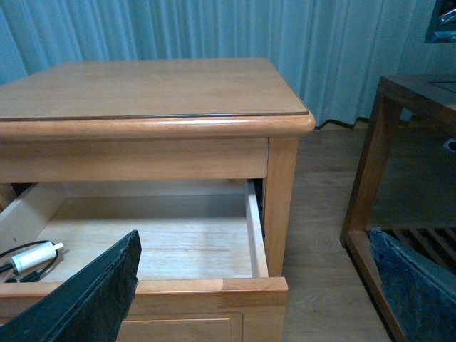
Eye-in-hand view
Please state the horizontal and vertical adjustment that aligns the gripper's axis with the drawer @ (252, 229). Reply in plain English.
The alignment correction needed for the drawer @ (252, 229) in the tool frame is 0.022 m right and 0.170 m down.
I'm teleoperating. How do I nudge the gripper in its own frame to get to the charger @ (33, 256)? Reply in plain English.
The gripper should go 0.264 m left, 0.209 m down and 0.189 m forward.
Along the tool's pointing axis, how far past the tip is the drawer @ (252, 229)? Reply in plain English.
Something like 0.201 m.
